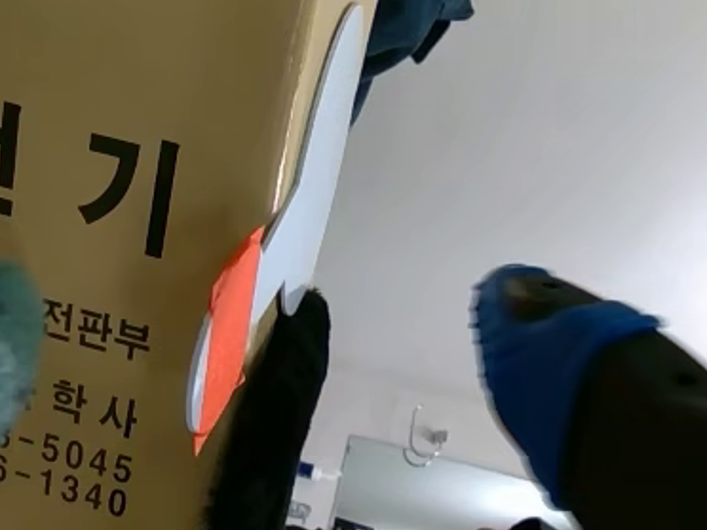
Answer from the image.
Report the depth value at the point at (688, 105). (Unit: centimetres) 126.5 centimetres
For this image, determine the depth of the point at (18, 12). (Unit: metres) 0.118 metres
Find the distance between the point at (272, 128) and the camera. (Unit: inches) 4.8 inches
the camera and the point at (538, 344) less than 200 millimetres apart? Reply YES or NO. YES
